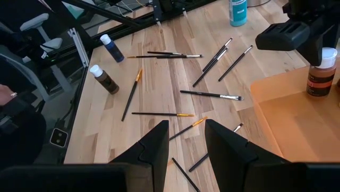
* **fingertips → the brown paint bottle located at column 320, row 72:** 0.293 metres.
